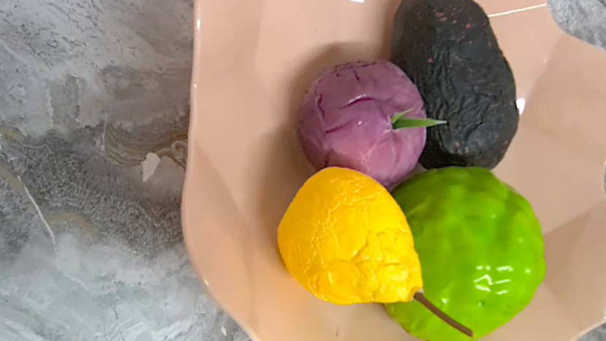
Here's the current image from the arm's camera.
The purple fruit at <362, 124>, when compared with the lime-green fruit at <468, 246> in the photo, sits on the left.
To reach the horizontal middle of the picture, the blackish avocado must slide left.
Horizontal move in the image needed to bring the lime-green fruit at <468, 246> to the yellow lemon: left.
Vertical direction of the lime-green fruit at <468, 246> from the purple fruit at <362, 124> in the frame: down
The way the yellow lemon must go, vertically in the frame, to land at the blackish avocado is up.
